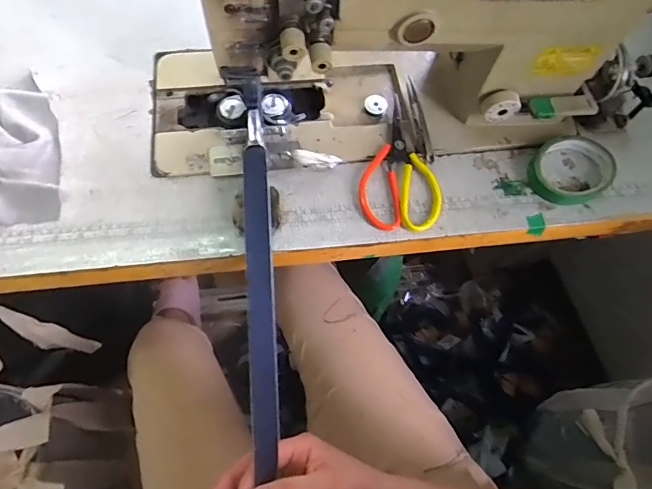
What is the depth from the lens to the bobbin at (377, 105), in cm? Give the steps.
Edge pixels: (363, 105), (388, 105)
Actual size parallel to the image plane: about 3.2 cm
Apparent size = 388 - 363 = 25 px
Focal length: about 450 px
Distance = focal length * actual size / apparent size = 450 * 3.2 / 25 = 57.6 cm
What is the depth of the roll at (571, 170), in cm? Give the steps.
Edge pixels: (527, 170), (616, 170)
Actual size parallel to the image plane: about 10.6 cm
Apparent size = 616 - 527 = 89 px
Distance = focal length * actual size / apparent size = 450 * 10.6 / 89 = 53.6 cm
